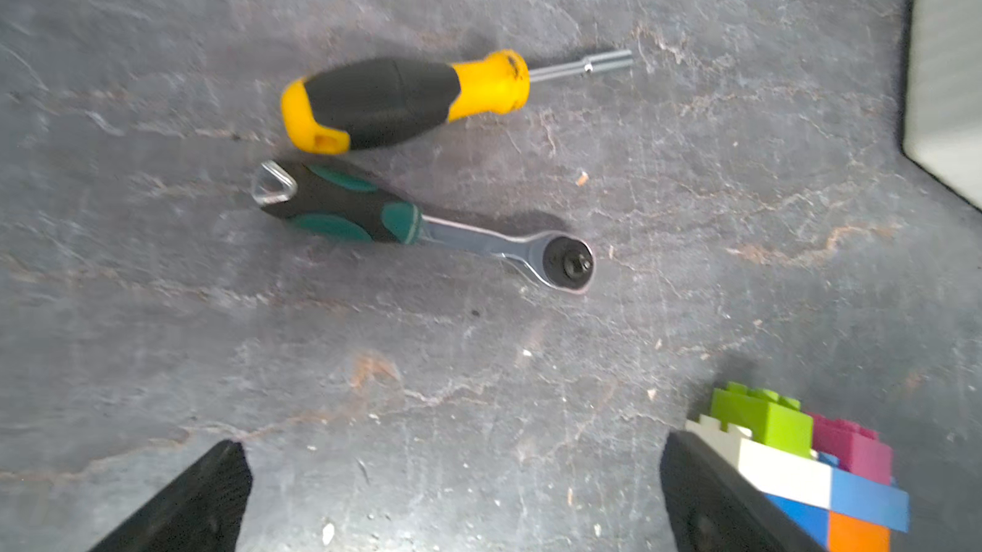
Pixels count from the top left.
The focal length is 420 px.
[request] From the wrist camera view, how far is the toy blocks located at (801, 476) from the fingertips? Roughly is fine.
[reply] 22cm
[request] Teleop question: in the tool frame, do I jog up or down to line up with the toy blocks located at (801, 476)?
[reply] Down
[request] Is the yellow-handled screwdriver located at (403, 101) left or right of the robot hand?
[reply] Left
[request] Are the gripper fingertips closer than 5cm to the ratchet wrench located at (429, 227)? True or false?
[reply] False
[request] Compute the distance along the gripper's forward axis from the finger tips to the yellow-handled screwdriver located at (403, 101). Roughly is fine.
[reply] 11cm
